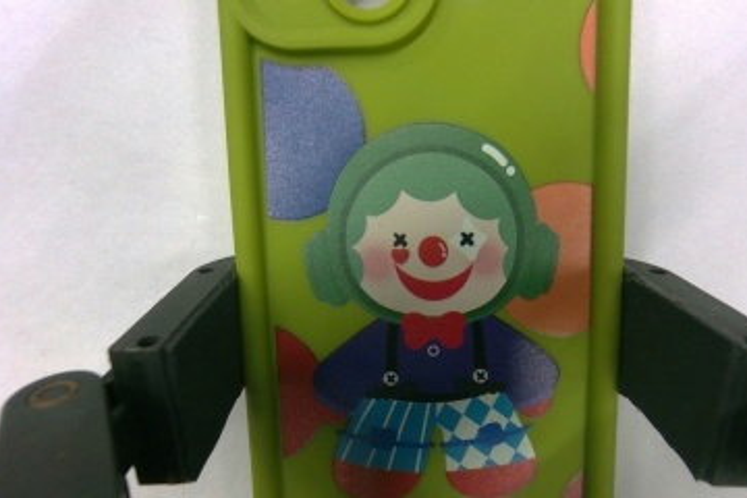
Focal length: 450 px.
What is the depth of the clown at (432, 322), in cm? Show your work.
Actual span ≈ 6.0 cm
Endpoints: (432, 125), (432, 453)
Span in the image = 453 − 125 = 328 px
Distance = focal length × actual span ÷ span in the image = 450 × 6.0 ÷ 328 = 8.2 cm
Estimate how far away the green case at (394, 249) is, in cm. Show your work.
Actual span ≈ 6.8 cm
Endpoints: (237, 249), (621, 249)
Span in the image = 621 − 237 = 384 px
Distance = focal length × actual span ÷ span in the image = 450 × 6.8 ÷ 384 = 8.0 cm
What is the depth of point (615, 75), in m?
0.076
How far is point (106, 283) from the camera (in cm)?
10.1
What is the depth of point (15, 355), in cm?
10.3
